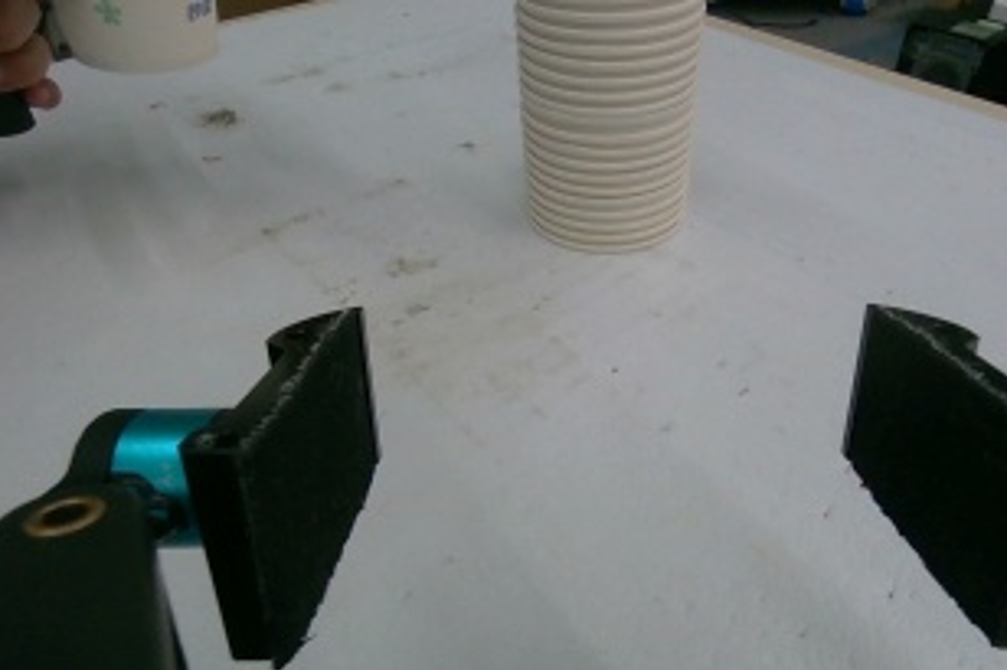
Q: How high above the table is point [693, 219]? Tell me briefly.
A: It's 0.0 cm up.
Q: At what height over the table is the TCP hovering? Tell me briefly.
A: The drop is 8.6 cm.
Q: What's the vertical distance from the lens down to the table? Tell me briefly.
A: The camera is at 16.8 cm.
